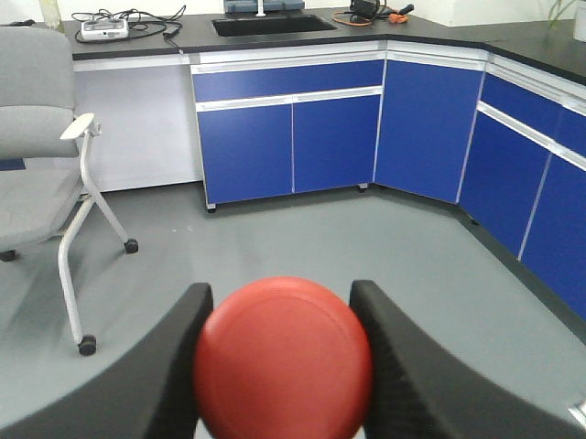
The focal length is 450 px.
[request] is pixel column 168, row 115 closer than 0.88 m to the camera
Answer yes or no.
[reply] No.
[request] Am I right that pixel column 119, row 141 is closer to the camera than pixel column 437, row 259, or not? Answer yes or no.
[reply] No.
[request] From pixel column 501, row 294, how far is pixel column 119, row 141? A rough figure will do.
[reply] Best guess: 1.7 m.
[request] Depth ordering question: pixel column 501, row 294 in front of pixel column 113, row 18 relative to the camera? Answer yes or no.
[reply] Yes.
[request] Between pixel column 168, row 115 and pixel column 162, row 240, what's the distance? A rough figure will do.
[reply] About 0.6 m.
